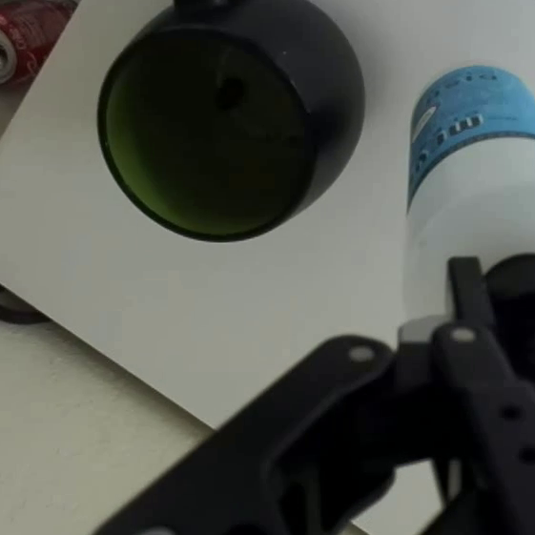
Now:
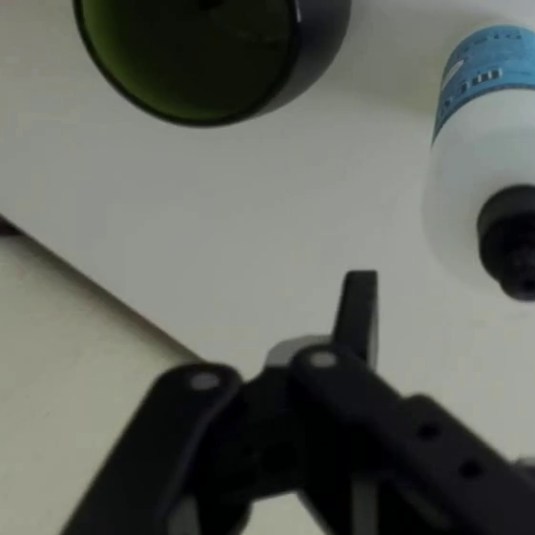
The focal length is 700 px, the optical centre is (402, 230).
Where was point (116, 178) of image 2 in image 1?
[141, 267]
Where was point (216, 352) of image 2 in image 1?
hidden
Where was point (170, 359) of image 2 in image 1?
[196, 437]
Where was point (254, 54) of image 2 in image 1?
[272, 154]
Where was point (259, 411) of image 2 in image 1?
on the gripper
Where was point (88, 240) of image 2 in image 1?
[114, 325]
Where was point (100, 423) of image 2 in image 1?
hidden
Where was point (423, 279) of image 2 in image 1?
hidden
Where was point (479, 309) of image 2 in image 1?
hidden
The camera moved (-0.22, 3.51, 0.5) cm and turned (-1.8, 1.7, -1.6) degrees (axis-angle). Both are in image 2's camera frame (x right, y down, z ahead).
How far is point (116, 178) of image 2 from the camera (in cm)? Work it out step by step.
In image 1: (141, 267)
Lens distortion: small
With the camera's turn undone = (141, 267) rotated by (1.8, -1.7, 1.6) degrees = (117, 238)
Shift in y = 238 − 178 = 60 px
Pixels from centre = 238 − 230 = 8 px
Depth = (focal length × move down − pixels from centre × move ahead) ÷ shift = (700 × 3.51 − 8 × 0.5) ÷ 60 = (2457 − 4) ÷ 60 = 2453 ÷ 60 = 40.9 cm
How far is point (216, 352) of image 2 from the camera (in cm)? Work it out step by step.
In image 1: hidden, so can't triangulate
Depth ≈ 47.7 cm
